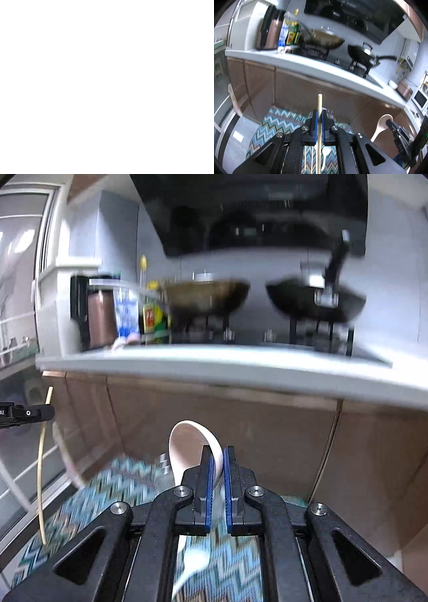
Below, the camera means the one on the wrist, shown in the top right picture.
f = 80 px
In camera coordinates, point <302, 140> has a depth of 6.3 cm.
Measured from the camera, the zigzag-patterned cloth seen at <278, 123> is 40.8 cm away.
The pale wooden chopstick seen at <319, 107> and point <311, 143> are 6.1 cm apart.
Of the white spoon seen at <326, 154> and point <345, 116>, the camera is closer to the white spoon seen at <326, 154>.
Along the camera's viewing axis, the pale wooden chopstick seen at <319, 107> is 11.9 cm out.
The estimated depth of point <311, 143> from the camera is 6.4 cm.
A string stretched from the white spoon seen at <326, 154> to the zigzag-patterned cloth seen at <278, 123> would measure 31.8 cm.
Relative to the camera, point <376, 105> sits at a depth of 46.3 cm.
